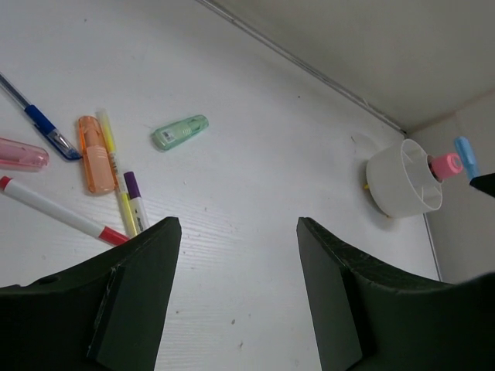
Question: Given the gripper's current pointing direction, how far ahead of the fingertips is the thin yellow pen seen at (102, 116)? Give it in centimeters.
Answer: around 19.0 cm

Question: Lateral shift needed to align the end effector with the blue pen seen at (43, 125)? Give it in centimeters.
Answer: left by 19.2 cm

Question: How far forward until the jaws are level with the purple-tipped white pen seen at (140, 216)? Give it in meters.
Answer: around 0.096 m

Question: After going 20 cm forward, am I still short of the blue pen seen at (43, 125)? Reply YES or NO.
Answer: NO

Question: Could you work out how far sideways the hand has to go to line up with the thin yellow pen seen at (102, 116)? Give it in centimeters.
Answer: left by 15.6 cm

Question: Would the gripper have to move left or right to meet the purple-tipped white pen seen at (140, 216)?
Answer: left

